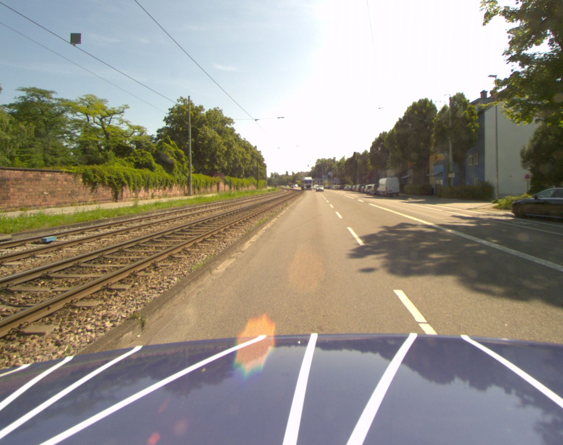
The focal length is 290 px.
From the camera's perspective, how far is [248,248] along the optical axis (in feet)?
26.9

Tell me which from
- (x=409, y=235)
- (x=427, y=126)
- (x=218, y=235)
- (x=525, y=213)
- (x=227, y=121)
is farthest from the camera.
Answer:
(x=227, y=121)

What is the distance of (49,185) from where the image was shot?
57.0 ft

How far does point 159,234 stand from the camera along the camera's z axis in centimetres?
1076

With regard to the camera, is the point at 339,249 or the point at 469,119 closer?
the point at 339,249

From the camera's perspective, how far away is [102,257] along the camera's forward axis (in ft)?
23.5

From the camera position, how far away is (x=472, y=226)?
10.3m

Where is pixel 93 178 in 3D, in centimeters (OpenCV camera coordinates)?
(-1187, -294, 2020)

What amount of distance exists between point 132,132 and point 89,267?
41133 millimetres

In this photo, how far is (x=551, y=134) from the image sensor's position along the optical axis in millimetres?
17322

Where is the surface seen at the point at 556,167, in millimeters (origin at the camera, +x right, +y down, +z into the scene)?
(17953, -3475, 16877)

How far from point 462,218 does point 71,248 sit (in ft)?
48.4

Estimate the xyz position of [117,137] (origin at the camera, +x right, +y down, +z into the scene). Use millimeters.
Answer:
(-21154, -11203, 40131)

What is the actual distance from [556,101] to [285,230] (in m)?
13.4

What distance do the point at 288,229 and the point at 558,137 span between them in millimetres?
19469

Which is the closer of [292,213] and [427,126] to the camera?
[292,213]

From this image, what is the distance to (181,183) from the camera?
33774 mm

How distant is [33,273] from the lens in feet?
21.3

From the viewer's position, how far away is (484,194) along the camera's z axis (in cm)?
2769

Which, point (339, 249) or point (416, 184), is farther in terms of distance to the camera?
point (416, 184)

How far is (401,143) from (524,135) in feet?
48.1

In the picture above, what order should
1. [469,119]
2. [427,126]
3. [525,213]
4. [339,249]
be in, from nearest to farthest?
[339,249] < [525,213] < [469,119] < [427,126]

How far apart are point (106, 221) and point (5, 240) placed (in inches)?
158
